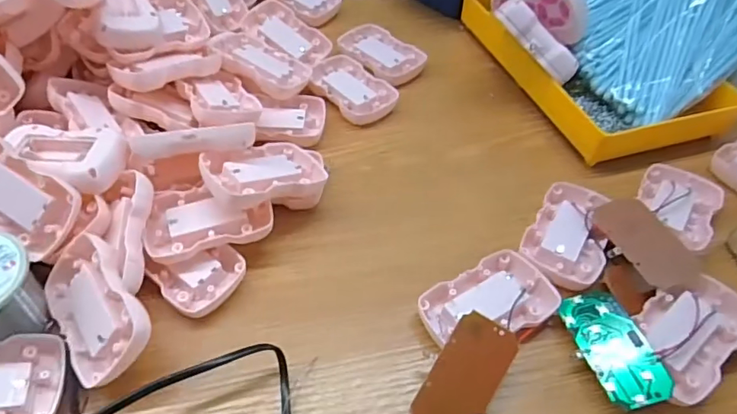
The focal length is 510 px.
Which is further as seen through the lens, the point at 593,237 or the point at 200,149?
the point at 593,237

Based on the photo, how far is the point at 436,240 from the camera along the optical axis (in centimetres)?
39.0

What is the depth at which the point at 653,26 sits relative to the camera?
47.2cm

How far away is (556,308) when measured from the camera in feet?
1.135

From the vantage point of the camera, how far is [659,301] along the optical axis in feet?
1.158

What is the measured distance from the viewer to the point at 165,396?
300 mm

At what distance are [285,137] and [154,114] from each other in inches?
4.24

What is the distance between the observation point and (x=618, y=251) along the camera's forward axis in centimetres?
37.1

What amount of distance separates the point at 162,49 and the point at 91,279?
8.55 inches

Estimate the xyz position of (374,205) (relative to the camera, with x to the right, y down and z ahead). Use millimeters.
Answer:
(3, -1, 413)

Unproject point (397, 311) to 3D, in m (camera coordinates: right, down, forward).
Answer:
(0.019, 0.071, 0.350)

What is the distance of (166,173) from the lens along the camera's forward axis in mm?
376

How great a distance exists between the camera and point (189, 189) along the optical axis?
1.188ft

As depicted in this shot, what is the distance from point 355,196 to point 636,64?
10.67 inches

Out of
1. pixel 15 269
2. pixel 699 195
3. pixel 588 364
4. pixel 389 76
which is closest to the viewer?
pixel 15 269

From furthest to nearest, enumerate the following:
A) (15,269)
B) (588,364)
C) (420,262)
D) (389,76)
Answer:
(389,76)
(420,262)
(588,364)
(15,269)

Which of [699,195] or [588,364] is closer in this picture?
[588,364]

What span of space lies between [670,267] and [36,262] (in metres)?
0.414

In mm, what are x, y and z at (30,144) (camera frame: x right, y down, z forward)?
(-238, -44, 341)

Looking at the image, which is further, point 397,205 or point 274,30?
point 274,30

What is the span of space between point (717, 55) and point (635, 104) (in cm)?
8.3

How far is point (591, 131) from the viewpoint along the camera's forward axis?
43.5cm

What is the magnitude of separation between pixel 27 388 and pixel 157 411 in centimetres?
7.4
